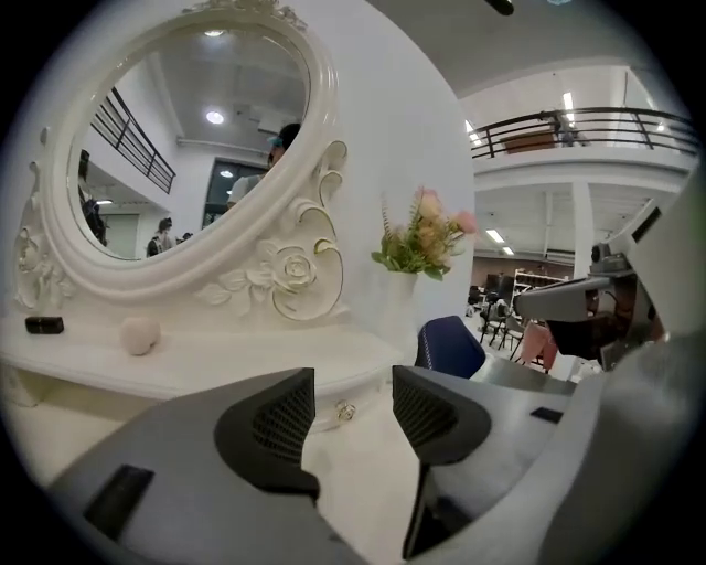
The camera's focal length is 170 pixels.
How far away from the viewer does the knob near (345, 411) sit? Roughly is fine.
Along the camera's viewing axis, the knob near (345, 411) is 169 millimeters out.
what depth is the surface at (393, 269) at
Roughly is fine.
The surface at (393, 269) is at a depth of 279 millimeters.
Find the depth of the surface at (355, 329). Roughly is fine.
The depth of the surface at (355, 329) is 297 millimeters.
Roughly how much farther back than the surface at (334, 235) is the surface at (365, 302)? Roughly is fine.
Depth-wise, the surface at (365, 302) exceeds the surface at (334, 235) by 97 millimeters.
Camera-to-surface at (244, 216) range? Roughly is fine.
The z-distance from the camera to the surface at (244, 216) is 183 millimeters.
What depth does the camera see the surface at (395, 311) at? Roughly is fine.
The distance between the lens and the surface at (395, 311) is 280 millimeters.
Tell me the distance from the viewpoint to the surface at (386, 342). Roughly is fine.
In this image, the depth of the surface at (386, 342) is roughly 270 millimeters.
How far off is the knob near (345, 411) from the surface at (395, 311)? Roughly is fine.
The actual distance between the surface at (395, 311) and the knob near (345, 411) is close to 172 millimeters.
